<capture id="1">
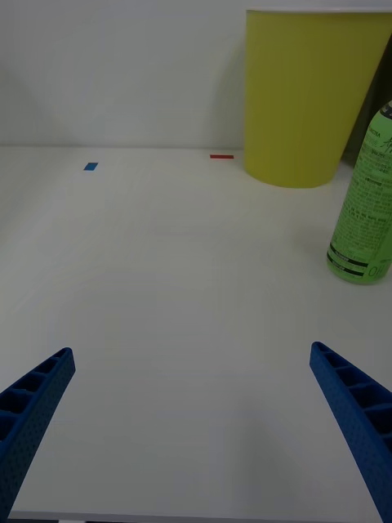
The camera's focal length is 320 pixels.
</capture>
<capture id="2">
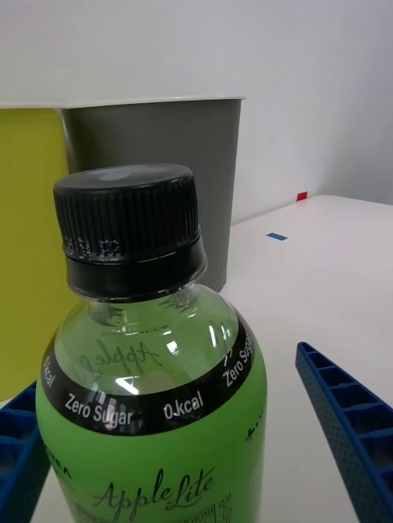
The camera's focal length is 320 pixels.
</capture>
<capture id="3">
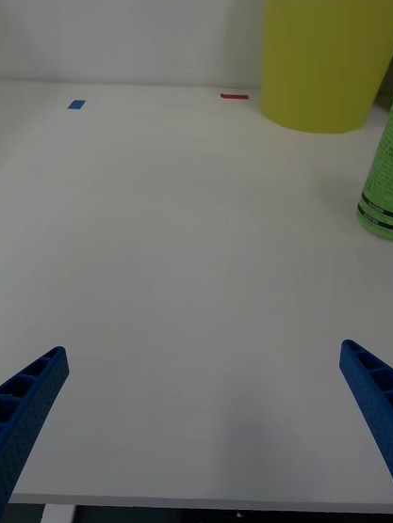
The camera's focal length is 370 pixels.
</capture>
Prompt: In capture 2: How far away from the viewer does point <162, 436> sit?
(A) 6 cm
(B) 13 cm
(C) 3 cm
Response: (A)

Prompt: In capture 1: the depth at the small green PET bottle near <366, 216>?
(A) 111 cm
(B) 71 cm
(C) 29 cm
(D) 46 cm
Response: (C)

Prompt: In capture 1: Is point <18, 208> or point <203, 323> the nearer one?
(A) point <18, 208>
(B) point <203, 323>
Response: (B)

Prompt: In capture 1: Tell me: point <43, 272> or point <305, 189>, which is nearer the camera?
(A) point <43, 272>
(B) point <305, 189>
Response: (A)

